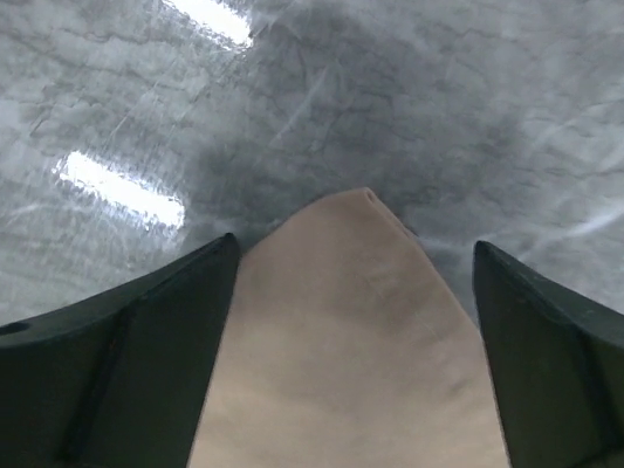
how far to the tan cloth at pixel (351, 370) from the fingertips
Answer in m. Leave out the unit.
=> 0.057
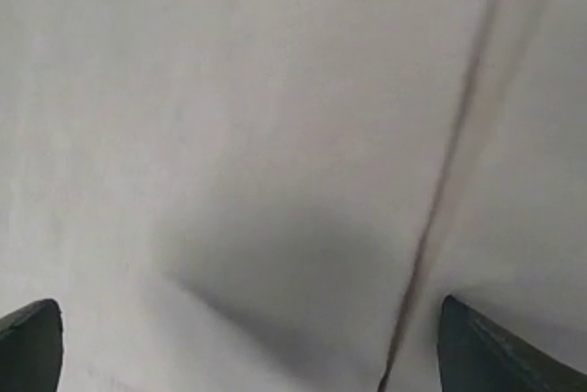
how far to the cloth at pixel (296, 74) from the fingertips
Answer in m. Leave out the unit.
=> 0.052
